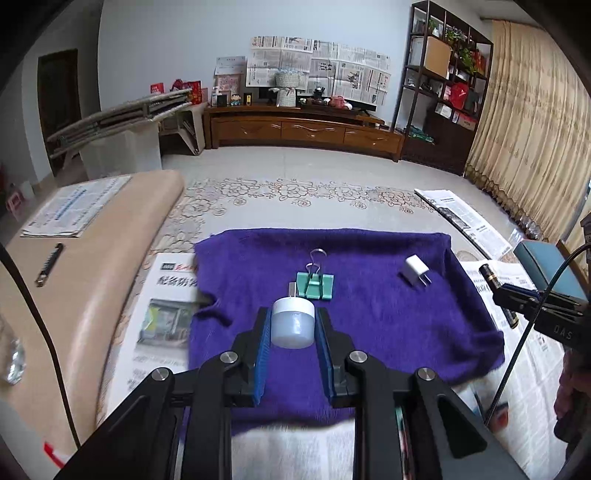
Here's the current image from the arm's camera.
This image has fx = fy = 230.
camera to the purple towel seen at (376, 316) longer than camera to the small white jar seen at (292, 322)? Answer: Yes.
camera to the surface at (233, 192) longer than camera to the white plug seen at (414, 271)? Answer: Yes.
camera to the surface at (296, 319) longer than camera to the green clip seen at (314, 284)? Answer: No.
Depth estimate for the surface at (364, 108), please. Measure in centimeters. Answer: 172.0
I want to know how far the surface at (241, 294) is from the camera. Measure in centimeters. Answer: 24.1
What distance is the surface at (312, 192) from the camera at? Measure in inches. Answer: 17.1
